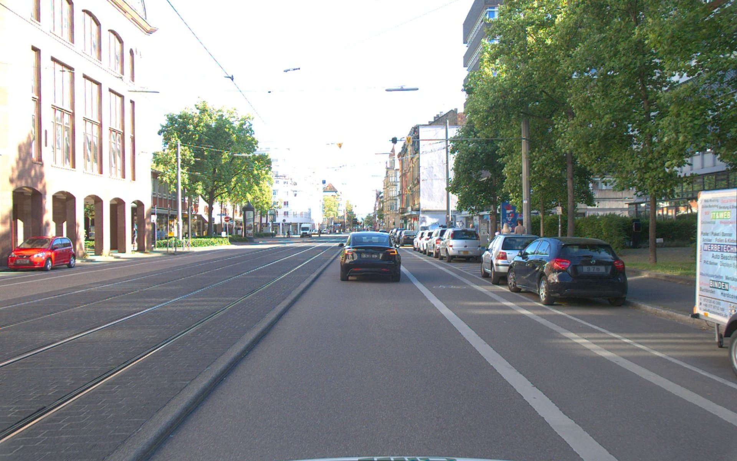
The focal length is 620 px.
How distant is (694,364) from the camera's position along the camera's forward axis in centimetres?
760

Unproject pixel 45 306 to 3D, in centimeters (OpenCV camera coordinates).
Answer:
(-698, 162, 1315)

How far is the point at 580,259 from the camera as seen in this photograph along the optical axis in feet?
43.1

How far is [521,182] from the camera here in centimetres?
3309

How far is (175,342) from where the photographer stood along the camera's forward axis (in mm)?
8626

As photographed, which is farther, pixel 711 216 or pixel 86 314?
pixel 86 314

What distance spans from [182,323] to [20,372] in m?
3.51

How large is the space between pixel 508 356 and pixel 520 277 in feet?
26.0

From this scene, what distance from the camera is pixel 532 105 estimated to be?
30.1m

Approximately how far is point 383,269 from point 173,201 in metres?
66.5

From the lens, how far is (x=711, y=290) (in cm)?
787

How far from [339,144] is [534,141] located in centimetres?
1009

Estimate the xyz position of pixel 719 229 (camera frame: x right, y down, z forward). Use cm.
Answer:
(427, 3, 768)

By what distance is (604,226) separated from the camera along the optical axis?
30.8 meters

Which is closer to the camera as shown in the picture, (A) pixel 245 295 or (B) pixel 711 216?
(B) pixel 711 216

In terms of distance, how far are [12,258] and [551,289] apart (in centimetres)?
2380

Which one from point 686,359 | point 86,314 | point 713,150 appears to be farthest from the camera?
point 713,150

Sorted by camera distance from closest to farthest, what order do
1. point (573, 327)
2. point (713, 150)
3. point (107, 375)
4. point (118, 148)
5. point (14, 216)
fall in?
1. point (107, 375)
2. point (573, 327)
3. point (713, 150)
4. point (14, 216)
5. point (118, 148)

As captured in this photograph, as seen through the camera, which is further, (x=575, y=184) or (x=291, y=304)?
(x=575, y=184)

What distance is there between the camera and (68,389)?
6.05 m

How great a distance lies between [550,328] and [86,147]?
34.2 metres

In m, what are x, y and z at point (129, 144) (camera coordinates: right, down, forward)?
(-17.13, -5.49, 43.26)

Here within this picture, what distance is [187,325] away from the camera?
1021 cm
